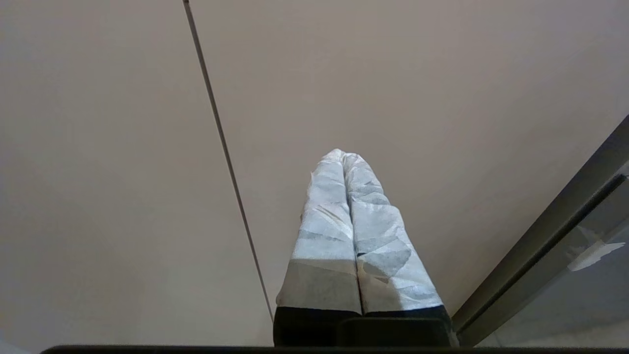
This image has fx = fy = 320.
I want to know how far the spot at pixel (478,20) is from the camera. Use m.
Depth: 0.35 m.

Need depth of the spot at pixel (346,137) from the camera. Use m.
The spot at pixel (346,137) sits about 0.42 m away.

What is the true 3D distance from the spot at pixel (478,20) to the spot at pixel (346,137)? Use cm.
I get 19 cm.

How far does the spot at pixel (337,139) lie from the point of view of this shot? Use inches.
Looks like 16 in.

